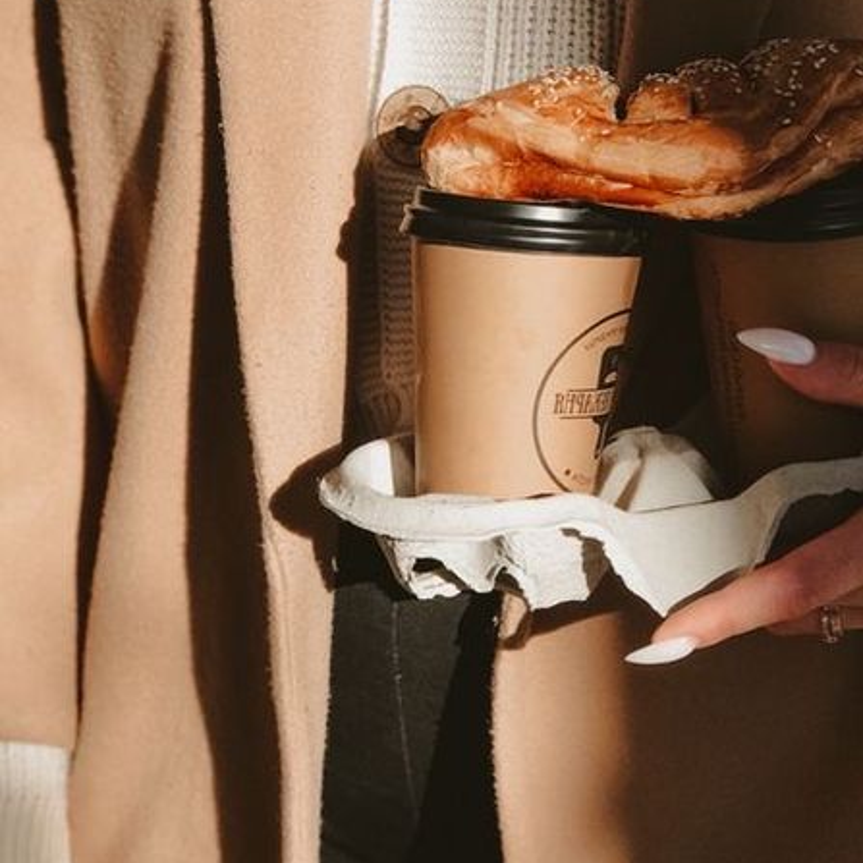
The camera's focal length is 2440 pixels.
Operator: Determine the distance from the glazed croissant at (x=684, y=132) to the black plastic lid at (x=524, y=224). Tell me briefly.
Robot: Roughly 6.5 cm in a straight line.
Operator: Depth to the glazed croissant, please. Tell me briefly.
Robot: Estimated at 86.0 cm.
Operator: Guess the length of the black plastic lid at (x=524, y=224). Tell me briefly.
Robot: Around 8.5 cm, longest side.
